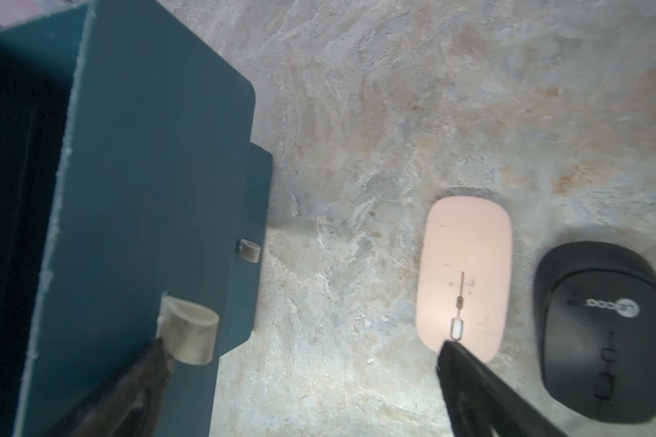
> A cursor meant for the pink mouse at pixel [465, 277] was placed on the black mouse at pixel [603, 333] by mistake. Which direction, as seen in this photo, corrects it: right or left?
left
> Which direction, left or right, is a sideways-moving arm going if it passes over the pink mouse at pixel [465, 277] before the black mouse at pixel [603, 333]?
right
